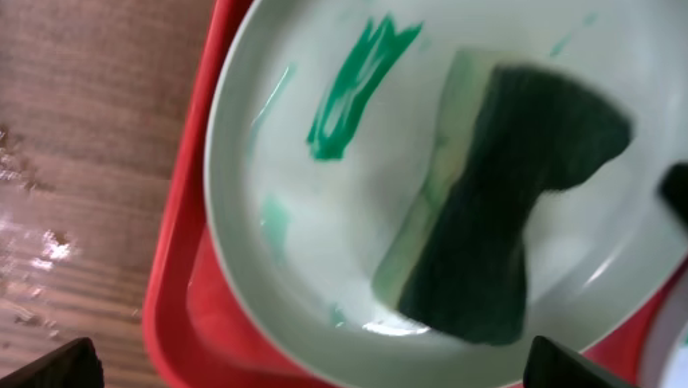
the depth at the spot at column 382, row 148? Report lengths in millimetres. 154
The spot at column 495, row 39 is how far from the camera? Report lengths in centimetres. 14.7
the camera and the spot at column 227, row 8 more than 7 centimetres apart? yes
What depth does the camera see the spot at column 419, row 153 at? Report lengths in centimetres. 15.8
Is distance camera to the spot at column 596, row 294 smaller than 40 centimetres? yes
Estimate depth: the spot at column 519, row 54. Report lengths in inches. 5.9
